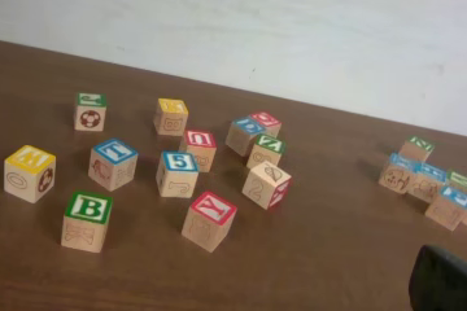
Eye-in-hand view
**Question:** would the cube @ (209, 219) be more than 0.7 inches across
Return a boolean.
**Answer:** true

